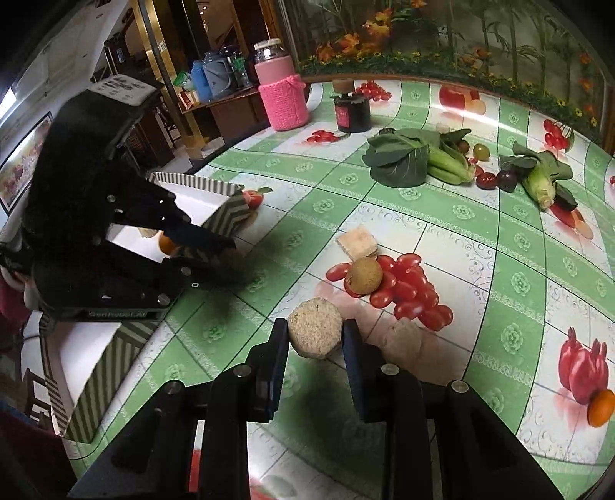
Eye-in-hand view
> If the kiwi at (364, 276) tows the small orange at (167, 247) behind it, which way is the pair heading in the image, right or left?
1. right 2. left
1. right
> If you listed the objects in the order a Hebrew reader scans a line, which comes first, the small orange at (167, 247) or the pink knit-covered jar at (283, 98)?
1. the pink knit-covered jar 2. the small orange
1. the pink knit-covered jar
> When handing tools across in bottom-to-top image order, which of the pink knit-covered jar or the small orange at (167, 247) passes over last?
1. the small orange 2. the pink knit-covered jar
2. the pink knit-covered jar
> Compared with the pink knit-covered jar, is the kiwi the object that calls for a narrower grip from the robot hand?
1. yes 2. no
1. yes
> Suppose a cable pulls the kiwi and the pink knit-covered jar toward the lens at the same speed. Does the pink knit-covered jar arrive first?
1. yes 2. no
2. no
> With only a small cloth at hand, which would be harder to cover completely, the pink knit-covered jar or the kiwi?
1. the pink knit-covered jar 2. the kiwi
1. the pink knit-covered jar
